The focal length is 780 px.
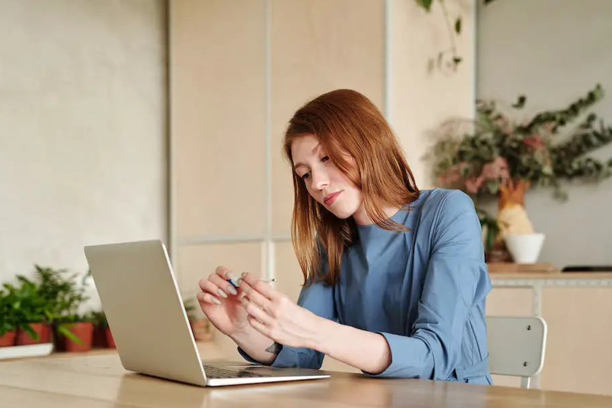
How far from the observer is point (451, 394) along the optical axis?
1.19 m

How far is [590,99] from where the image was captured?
3529mm

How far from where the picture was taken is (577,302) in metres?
3.04

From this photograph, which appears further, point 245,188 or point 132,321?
point 245,188

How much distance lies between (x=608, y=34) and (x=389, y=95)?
1082 millimetres

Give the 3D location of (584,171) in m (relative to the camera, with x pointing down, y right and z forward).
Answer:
(-0.15, 1.25, 3.53)

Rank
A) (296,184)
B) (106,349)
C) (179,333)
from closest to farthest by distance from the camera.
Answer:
(179,333) < (296,184) < (106,349)

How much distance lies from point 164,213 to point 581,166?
218 cm

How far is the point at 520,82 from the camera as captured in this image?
12.5ft

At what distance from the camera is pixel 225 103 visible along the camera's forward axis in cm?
406

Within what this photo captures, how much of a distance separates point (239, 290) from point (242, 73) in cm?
251

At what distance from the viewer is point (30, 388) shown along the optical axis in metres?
1.40

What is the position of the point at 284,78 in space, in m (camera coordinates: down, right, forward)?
(-0.61, -0.10, 3.79)

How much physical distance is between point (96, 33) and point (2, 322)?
162cm

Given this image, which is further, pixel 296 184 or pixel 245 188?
pixel 245 188

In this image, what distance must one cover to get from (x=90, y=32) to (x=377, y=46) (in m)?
1.54

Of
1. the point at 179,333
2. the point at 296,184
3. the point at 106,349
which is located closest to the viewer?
the point at 179,333

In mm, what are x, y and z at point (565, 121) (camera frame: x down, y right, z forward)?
(-375, 1178, 3561)

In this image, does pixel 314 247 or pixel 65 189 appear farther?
pixel 65 189

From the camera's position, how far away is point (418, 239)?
1.77m

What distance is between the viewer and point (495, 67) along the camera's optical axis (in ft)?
12.8

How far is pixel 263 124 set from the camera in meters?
3.89

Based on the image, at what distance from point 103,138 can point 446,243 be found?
9.00 feet
